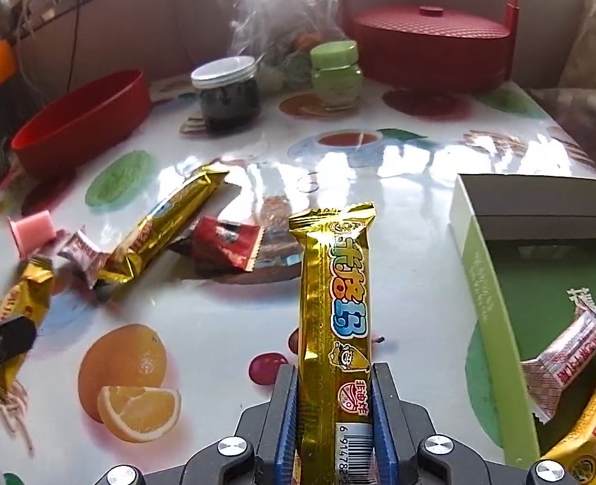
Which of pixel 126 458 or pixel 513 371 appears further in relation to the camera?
pixel 126 458

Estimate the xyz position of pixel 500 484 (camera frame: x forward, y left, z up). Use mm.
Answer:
(59, -44, -53)

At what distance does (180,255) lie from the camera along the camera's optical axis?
0.25 m

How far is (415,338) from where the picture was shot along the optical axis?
179 mm

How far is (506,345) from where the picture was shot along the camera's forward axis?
0.445ft

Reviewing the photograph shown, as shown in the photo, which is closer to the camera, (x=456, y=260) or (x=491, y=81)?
(x=456, y=260)

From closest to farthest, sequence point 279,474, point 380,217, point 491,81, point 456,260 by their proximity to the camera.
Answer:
point 279,474 < point 456,260 < point 380,217 < point 491,81

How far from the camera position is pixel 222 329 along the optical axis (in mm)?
201

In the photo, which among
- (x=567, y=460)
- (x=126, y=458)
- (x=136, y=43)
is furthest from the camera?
(x=136, y=43)

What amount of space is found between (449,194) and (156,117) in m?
0.38

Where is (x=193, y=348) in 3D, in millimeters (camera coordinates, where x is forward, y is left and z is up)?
(194, 60, -58)

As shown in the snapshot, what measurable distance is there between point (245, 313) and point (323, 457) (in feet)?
0.41

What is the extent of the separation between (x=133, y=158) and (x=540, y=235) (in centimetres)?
38.9

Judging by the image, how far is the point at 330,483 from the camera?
0.282ft

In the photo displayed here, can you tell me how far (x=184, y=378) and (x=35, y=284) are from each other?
0.315 ft

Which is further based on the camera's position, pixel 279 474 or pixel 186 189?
pixel 186 189

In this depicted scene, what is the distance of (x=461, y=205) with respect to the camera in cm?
19.9

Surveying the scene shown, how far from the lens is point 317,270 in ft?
0.42

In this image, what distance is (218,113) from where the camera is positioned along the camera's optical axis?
0.38 meters

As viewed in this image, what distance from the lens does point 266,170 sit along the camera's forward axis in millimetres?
306

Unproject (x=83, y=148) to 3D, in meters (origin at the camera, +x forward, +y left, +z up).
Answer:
(0.384, 0.261, 0.119)

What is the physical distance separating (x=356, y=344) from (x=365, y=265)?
3.1 centimetres

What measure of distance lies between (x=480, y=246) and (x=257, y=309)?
127 millimetres
